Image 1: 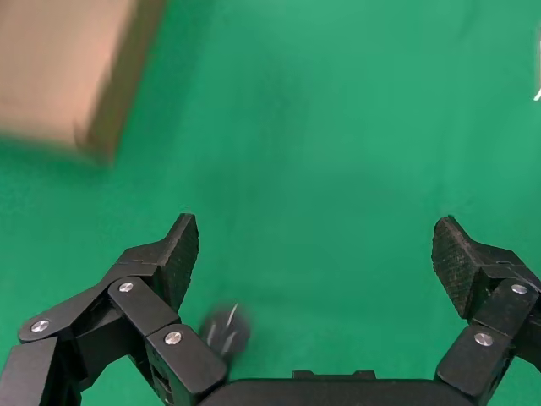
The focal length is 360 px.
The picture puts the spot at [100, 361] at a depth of 10.4 centimetres.
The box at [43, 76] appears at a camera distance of 29.8 centimetres.
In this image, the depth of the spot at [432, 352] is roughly 26.5 centimetres.
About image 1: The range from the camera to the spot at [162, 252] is 12.7 centimetres.
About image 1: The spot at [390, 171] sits 28.8 centimetres from the camera.
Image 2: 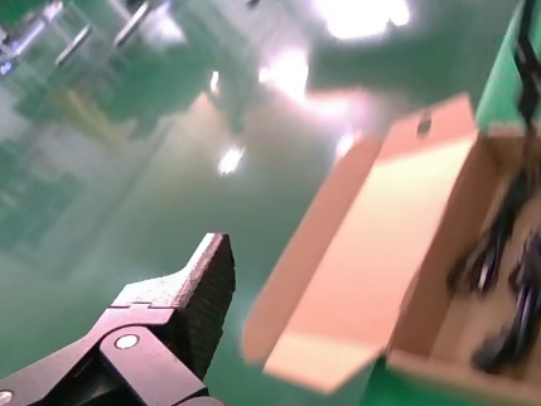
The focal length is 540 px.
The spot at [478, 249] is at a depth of 36.1 centimetres.
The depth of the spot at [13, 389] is 10.3 centimetres.
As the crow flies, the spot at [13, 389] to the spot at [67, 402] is 0.9 centimetres.
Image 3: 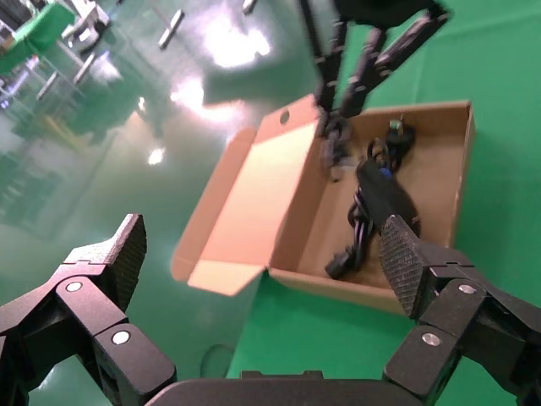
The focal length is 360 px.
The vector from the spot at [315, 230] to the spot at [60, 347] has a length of 30.1 centimetres.
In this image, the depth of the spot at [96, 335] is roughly 8.3 centimetres.
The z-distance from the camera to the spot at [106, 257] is 11.8 centimetres.
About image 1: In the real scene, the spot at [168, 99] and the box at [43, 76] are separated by 9.7 centimetres, point to point.
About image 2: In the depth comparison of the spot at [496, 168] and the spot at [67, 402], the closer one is the spot at [67, 402].
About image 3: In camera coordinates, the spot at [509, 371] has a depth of 10.4 centimetres.
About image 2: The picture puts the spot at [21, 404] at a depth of 9.8 centimetres.
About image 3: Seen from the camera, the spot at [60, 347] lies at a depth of 9.8 centimetres.
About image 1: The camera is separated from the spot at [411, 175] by 28.7 centimetres.
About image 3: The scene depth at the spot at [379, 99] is 43.2 centimetres.
